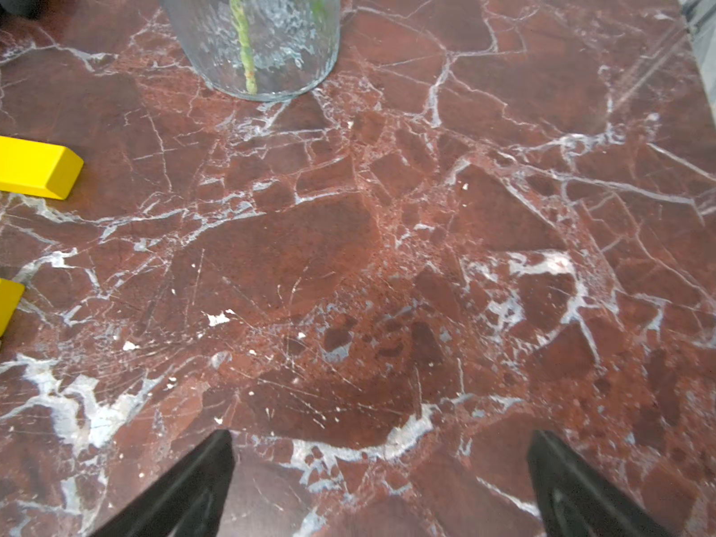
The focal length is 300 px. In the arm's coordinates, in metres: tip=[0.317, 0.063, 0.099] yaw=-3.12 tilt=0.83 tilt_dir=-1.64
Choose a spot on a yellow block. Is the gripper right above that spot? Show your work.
Yellow block: pixel (35, 168)
Spot straight below the gripper: (367, 418)
Error right in the image ≈ -0.212 m
Error up in the image ≈ 0.135 m
Image right, in the arm's axes = (cos(yaw), sin(yaw)) = (cos(-3.12), sin(-3.12)) = (-1.000, -0.022)
Image up, in the arm's axes = (-sin(yaw), cos(yaw)) = (0.022, -1.000)
Move = error right * image right + error up * image up = -0.212 * (-1.000, -0.022) + 0.135 * (0.022, -1.000) = (0.215, -0.130) m
Goal = tip + move = (0.317, 0.063) + (0.215, -0.130) = (0.532, -0.067) m
Distance to move = sqrt(0.215^2 + (-0.130)^2) = 0.251 m
Lined up (within 0.02 m)? 0.251 >= 0.02, so no
